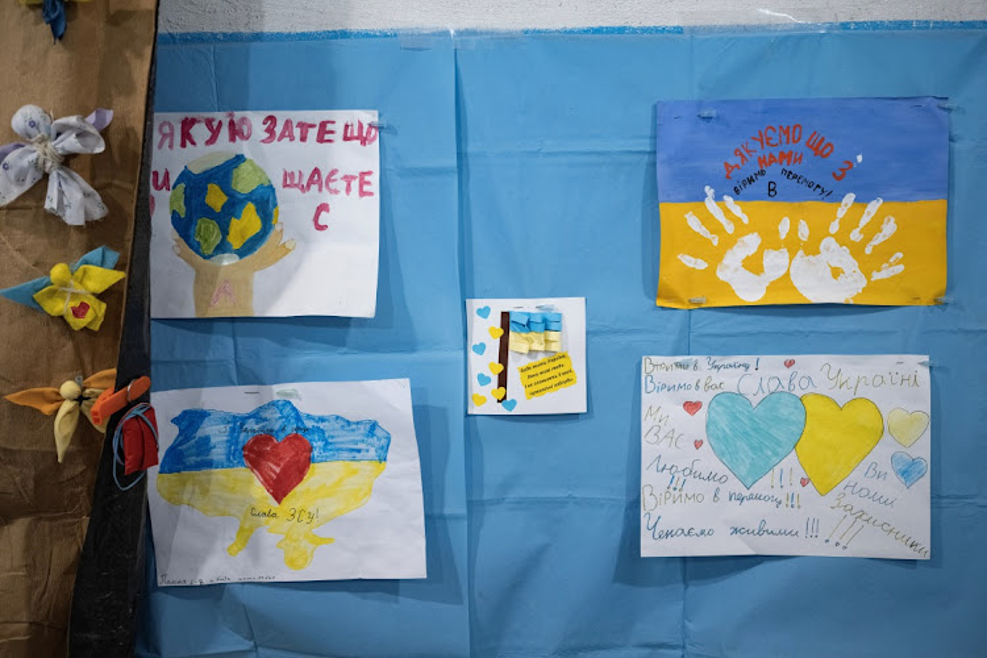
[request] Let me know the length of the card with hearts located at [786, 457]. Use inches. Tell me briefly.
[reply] About 11.9in, I think.
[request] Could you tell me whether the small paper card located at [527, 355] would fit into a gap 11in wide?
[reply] yes
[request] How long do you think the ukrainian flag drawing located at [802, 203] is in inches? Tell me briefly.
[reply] 11.4in or so.
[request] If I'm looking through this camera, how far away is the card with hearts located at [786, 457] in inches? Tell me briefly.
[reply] 40.4in.
